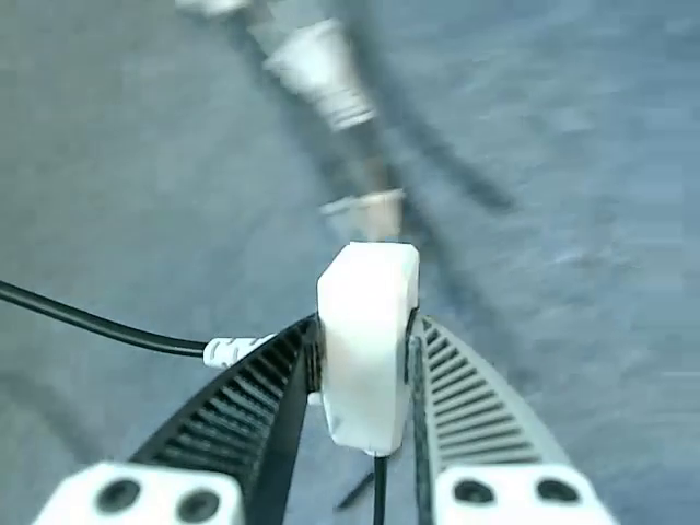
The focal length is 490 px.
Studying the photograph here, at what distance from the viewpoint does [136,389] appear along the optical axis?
294mm

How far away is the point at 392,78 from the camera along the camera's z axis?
0.200 m

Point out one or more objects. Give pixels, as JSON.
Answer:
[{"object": "white block", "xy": [365, 371]}, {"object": "black cord", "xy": [88, 317]}]

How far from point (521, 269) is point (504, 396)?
10.5 cm

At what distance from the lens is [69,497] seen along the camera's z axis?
0.234 feet

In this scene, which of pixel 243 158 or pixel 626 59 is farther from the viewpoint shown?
pixel 243 158

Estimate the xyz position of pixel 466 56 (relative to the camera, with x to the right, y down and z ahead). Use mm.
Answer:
(45, -79, 187)

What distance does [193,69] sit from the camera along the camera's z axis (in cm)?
23.8

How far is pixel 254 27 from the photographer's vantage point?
8.71 inches

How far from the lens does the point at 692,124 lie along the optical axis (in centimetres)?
16.2

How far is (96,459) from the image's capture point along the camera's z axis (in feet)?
1.053

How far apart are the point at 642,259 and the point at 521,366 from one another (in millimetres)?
59

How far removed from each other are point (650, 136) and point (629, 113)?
0.034 feet

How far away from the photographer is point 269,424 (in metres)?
0.095

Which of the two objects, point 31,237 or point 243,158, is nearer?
point 243,158

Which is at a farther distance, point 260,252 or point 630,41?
point 260,252

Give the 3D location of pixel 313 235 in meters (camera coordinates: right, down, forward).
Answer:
(-0.016, -0.014, 0.227)

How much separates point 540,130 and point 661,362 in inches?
3.67
